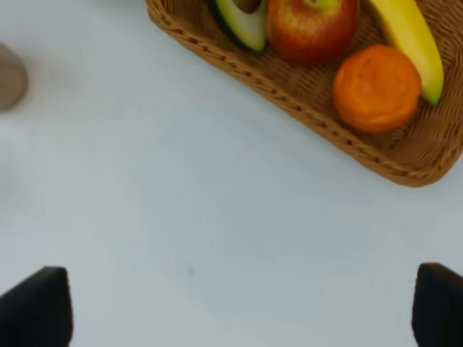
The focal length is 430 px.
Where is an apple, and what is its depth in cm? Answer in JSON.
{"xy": [309, 32], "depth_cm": 34.9}
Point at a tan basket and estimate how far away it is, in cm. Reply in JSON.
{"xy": [412, 155], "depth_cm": 38.4}
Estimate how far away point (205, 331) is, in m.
0.404
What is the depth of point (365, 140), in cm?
41.1
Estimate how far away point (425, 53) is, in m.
0.378
